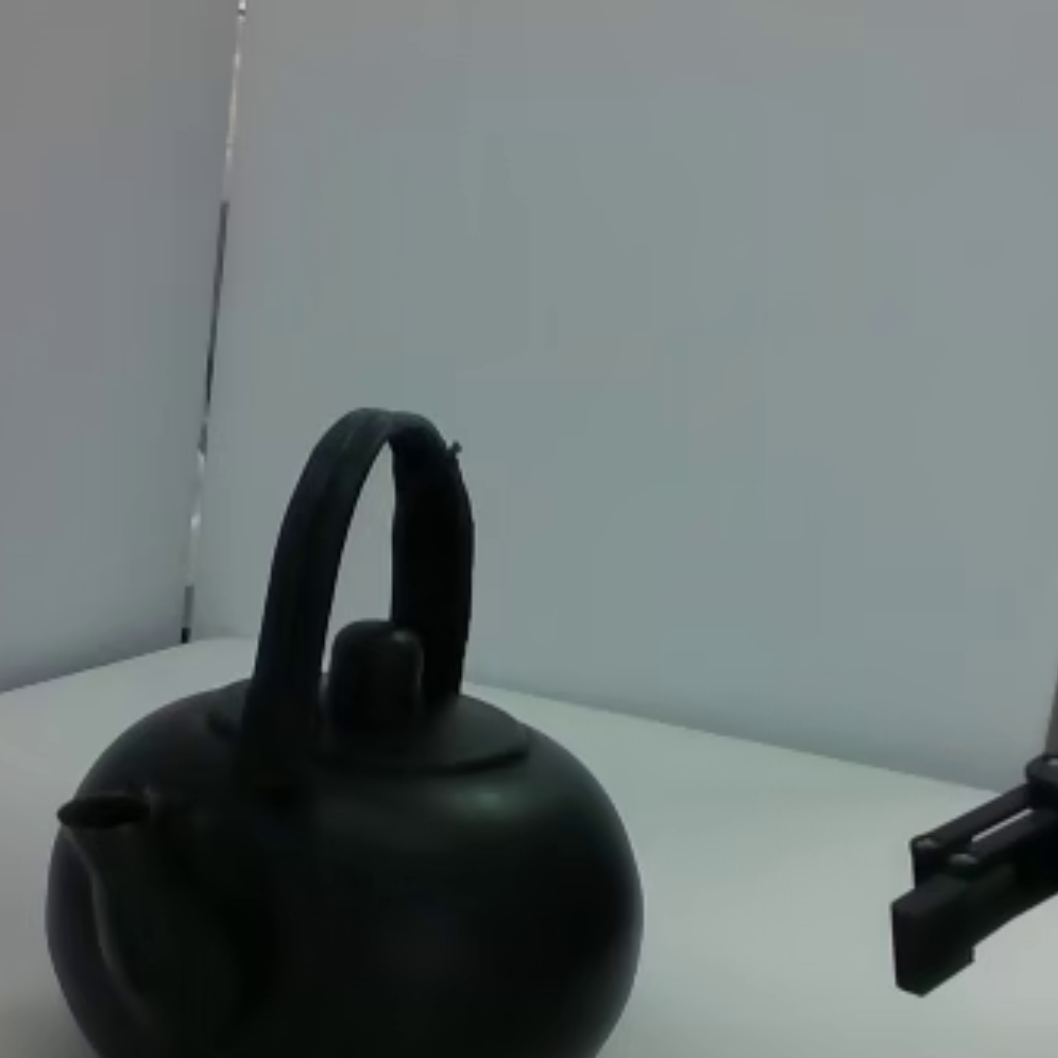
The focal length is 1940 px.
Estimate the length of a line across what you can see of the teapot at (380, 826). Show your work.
Physical size ~ 11.7 cm
Edges: (196, 697), (626, 999)
Apparent size = sqrt((626 - 196)**2 + (999 - 697)**2) = 525 px
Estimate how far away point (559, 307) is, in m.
0.859
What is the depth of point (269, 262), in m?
0.901
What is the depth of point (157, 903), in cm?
36.3
